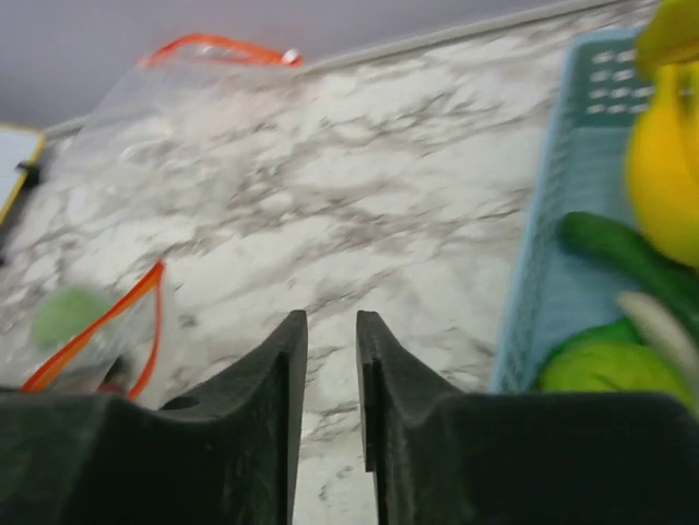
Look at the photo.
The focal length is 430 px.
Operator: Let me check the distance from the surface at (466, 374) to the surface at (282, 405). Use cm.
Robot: 23.4 centimeters.
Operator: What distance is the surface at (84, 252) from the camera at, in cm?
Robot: 53.6 centimeters.
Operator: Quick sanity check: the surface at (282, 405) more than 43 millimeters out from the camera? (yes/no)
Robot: Yes.
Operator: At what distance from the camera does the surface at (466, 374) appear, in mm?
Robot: 306 millimeters.
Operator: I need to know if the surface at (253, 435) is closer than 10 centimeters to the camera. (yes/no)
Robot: Yes.
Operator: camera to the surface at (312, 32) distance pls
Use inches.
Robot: 20.7 inches.
